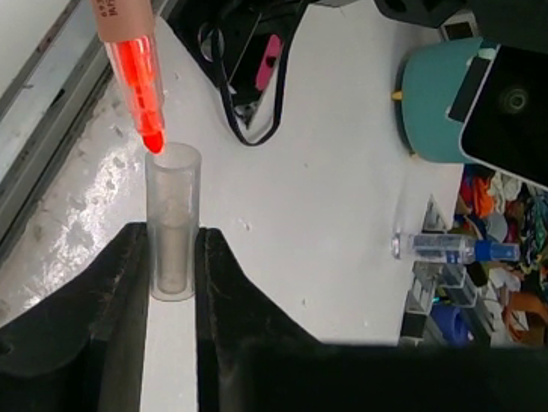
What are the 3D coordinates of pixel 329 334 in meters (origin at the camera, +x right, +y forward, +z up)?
(0.052, 0.594, -0.124)

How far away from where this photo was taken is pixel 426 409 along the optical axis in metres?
0.034

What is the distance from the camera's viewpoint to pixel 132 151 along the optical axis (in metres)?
0.367

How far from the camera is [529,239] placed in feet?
10.770

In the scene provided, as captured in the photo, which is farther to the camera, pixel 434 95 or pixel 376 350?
pixel 434 95

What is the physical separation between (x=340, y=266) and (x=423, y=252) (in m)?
0.171

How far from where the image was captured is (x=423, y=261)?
791mm

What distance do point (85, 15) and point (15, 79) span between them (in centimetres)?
7.1

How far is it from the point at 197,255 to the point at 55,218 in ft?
0.727

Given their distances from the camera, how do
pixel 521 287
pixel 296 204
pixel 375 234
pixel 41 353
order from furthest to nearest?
pixel 521 287 → pixel 375 234 → pixel 296 204 → pixel 41 353

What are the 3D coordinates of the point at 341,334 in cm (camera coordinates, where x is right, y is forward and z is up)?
(6.6, 61.6, -12.8)

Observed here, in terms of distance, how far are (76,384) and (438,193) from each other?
833 millimetres

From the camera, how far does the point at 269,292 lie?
502 millimetres

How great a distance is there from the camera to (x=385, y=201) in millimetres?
704

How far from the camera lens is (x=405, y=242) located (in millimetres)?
742

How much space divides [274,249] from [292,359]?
0.474 meters

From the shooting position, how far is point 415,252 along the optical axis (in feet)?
2.457

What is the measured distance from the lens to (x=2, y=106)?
298 mm

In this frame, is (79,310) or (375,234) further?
(375,234)

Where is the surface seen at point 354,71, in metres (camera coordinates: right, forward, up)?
(0.083, 0.632, 0.142)

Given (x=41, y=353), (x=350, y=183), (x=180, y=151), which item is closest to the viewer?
(x=41, y=353)

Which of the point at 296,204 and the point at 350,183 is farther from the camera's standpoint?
the point at 350,183
